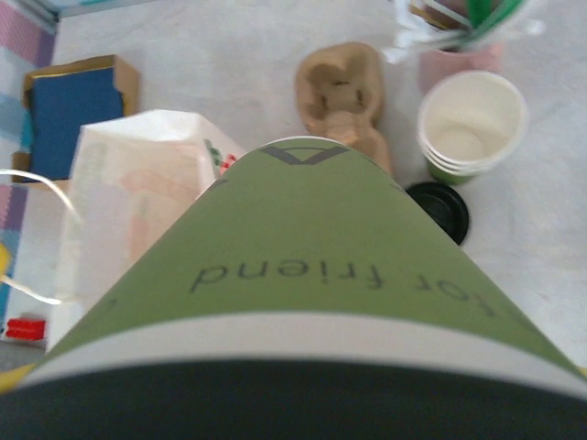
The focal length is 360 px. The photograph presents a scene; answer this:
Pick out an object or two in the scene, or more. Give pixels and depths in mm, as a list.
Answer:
- takeout coffee (303, 275): 59 mm

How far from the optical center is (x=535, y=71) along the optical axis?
0.446 m

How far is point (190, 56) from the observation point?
61.6cm

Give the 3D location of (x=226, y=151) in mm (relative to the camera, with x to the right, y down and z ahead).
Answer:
(-53, -58, 301)

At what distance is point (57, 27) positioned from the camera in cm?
77.9

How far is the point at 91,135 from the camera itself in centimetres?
30.0

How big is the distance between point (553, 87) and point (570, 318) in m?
0.275

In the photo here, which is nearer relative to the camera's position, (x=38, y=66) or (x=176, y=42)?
(x=176, y=42)

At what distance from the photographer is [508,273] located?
421 millimetres

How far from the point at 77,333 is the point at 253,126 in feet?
1.719

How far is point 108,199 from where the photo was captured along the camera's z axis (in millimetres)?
311

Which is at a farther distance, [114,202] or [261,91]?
[261,91]

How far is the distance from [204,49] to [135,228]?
0.404m

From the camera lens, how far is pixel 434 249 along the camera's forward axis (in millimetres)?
74

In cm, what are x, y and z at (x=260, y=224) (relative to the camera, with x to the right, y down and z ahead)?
(-0.6, 0.1, 7.6)

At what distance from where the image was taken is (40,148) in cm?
64.0

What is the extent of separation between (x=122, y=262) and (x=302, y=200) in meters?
0.286

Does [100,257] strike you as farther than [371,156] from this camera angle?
No
